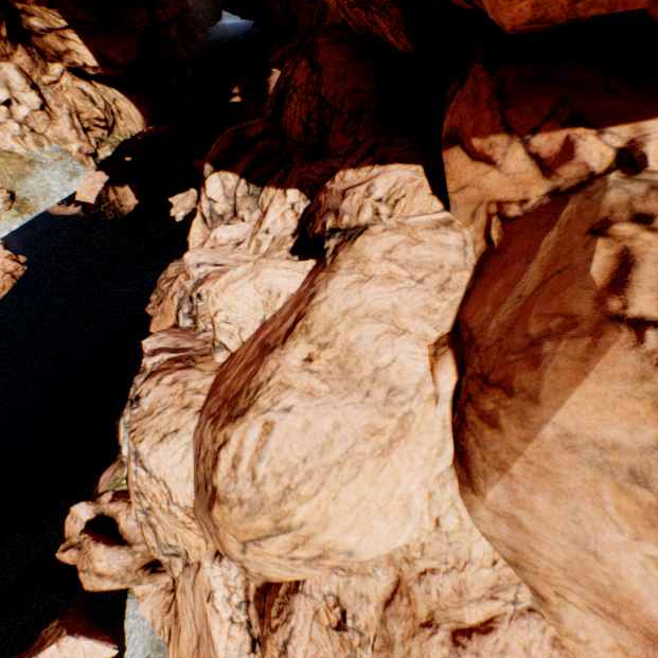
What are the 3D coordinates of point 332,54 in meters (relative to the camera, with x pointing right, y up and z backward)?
(0.12, 10.76, -13.32)

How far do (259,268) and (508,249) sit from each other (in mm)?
5139

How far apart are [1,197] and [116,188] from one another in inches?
254

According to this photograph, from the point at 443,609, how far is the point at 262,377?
399 cm

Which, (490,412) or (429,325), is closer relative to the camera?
(490,412)

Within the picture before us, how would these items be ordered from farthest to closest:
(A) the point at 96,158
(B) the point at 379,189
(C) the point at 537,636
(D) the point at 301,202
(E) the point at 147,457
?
(A) the point at 96,158, (D) the point at 301,202, (B) the point at 379,189, (E) the point at 147,457, (C) the point at 537,636

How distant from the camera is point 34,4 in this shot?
872 inches

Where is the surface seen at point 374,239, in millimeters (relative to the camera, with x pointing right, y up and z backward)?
(931, 1829, -6948)

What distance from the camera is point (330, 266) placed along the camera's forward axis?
280 inches

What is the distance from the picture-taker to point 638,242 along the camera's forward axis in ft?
13.7

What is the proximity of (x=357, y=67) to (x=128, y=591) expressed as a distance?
20015 mm

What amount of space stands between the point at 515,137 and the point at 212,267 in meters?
10.0

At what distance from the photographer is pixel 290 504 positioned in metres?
4.71

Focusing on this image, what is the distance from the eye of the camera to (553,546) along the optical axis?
161 inches

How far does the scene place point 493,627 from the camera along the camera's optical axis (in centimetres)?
413

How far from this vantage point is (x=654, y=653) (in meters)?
3.73

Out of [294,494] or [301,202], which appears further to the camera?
[301,202]

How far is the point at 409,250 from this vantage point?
6.60 meters

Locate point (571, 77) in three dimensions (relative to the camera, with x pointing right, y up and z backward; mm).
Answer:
(4529, 4695, -6331)

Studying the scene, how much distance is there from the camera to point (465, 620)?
409 cm

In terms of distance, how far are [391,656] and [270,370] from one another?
13.2ft

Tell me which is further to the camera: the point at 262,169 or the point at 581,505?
the point at 262,169

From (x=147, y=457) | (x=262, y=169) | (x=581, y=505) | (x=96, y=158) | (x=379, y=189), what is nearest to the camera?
(x=581, y=505)
